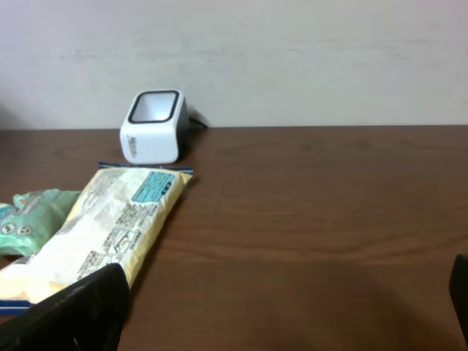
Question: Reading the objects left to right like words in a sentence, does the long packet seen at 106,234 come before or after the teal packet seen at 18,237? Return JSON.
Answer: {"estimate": "after"}

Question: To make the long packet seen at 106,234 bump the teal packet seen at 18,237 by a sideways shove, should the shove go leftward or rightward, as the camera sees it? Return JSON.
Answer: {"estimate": "leftward"}

